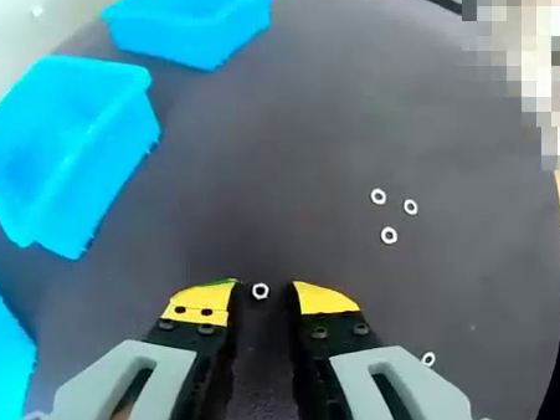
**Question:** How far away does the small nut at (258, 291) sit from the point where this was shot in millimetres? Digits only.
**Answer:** 132

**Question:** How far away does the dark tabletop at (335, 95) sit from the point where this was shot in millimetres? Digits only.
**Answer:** 199

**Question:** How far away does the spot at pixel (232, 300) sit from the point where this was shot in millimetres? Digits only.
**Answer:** 105

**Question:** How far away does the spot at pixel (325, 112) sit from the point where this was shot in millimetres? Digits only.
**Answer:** 190

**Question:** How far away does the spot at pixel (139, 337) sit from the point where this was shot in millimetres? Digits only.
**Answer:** 118

